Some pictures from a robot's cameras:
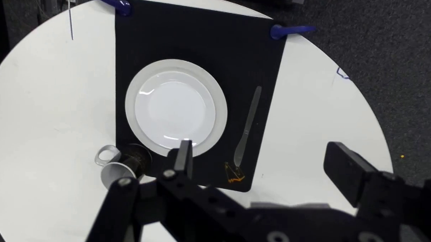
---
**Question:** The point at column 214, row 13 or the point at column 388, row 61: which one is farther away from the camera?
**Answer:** point at column 388, row 61

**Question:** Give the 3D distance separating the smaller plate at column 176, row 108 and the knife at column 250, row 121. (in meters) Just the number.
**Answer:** 0.181

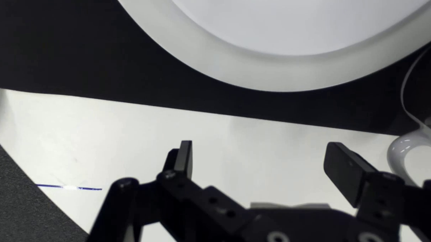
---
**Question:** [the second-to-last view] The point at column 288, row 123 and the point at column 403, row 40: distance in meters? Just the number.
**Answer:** 1.040

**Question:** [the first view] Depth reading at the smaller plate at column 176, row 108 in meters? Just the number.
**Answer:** 0.583

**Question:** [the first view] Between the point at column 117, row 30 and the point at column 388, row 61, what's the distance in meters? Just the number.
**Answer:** 1.296

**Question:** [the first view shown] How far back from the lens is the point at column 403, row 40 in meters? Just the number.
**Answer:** 1.202

